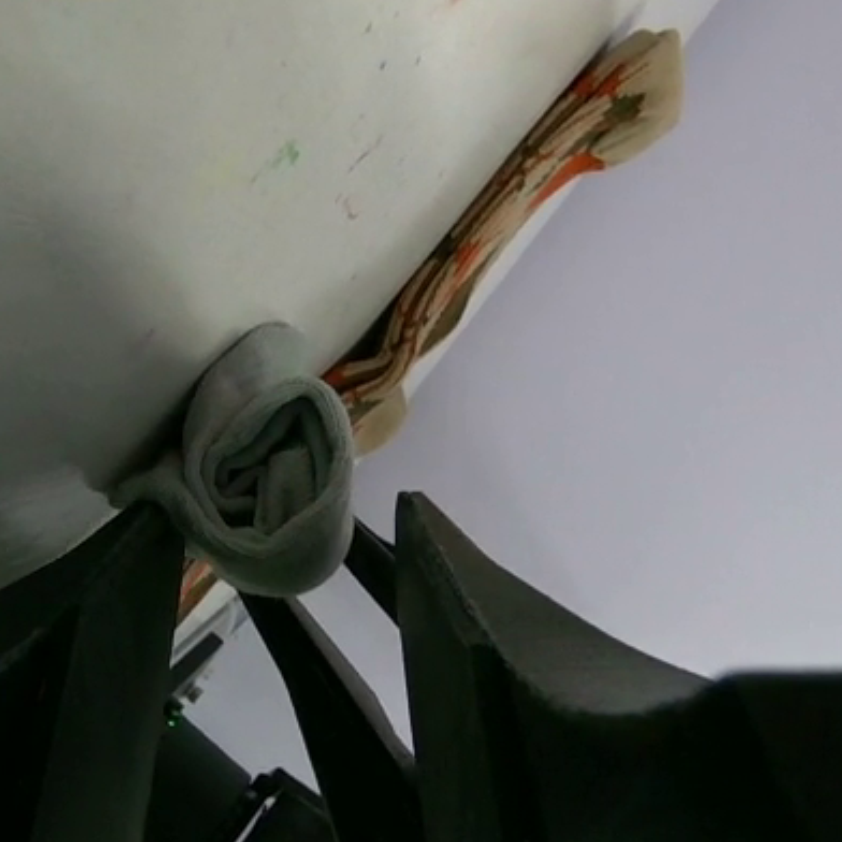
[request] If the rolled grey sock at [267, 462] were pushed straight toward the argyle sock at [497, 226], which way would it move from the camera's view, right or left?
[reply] right
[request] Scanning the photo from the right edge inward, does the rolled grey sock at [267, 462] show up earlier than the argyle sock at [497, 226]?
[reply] no
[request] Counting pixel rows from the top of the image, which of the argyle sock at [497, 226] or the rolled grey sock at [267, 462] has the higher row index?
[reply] the rolled grey sock
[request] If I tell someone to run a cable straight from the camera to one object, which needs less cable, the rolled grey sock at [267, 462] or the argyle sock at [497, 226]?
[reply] the rolled grey sock
